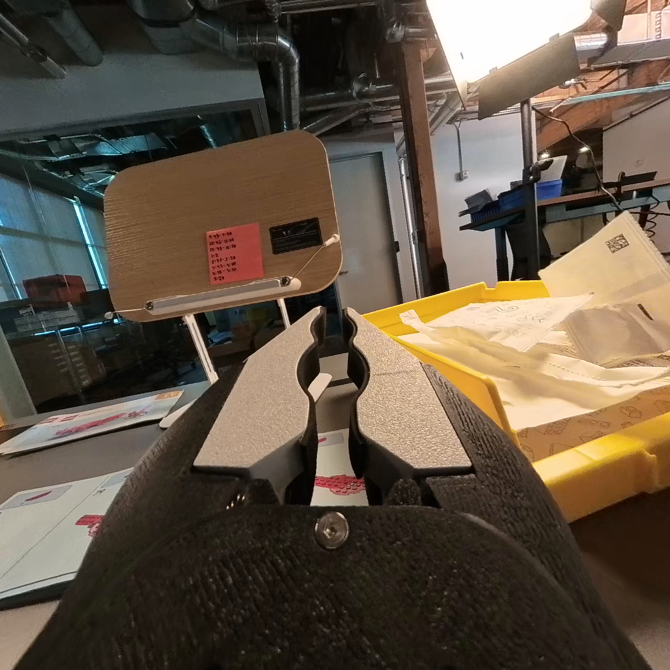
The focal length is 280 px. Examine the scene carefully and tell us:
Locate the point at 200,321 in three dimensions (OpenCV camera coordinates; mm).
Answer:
(-2389, -245, 4992)

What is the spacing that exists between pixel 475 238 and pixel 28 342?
232.04 inches

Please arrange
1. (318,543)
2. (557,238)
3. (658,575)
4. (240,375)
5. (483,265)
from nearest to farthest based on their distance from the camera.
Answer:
(318,543)
(240,375)
(658,575)
(557,238)
(483,265)

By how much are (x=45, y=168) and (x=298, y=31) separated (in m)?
3.225

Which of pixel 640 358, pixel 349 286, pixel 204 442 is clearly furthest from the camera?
pixel 349 286

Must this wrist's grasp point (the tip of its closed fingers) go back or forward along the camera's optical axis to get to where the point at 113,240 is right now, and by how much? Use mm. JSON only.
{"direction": "forward", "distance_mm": 260}

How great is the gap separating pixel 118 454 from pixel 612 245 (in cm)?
54.0

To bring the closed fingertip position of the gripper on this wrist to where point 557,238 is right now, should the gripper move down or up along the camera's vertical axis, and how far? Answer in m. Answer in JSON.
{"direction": "up", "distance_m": 0.817}

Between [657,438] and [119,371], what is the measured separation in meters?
4.678

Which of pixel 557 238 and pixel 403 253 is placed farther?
pixel 403 253

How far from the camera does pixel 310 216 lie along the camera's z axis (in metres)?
0.387

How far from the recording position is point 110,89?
224.9cm

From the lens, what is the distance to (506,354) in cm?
21.1

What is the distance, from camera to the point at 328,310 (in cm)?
442.4

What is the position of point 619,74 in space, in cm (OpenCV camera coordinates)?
(423.6, -387.2, 418.4)

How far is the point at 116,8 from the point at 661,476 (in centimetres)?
376.7

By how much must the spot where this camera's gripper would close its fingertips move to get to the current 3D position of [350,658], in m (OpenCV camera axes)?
(0.002, 0.057, -0.116)

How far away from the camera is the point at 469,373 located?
0.468 feet

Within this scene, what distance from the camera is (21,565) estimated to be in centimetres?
19.6

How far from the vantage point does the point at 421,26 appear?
89.44 inches

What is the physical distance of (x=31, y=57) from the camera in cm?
196.5

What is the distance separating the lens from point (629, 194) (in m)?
1.815

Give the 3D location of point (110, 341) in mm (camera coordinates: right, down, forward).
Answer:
(-3001, 82, 3763)

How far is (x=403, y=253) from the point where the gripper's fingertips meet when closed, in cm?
431.4

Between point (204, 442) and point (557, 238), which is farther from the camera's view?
point (557, 238)

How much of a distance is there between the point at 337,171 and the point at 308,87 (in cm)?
100.9

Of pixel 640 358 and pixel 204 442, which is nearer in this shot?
pixel 204 442
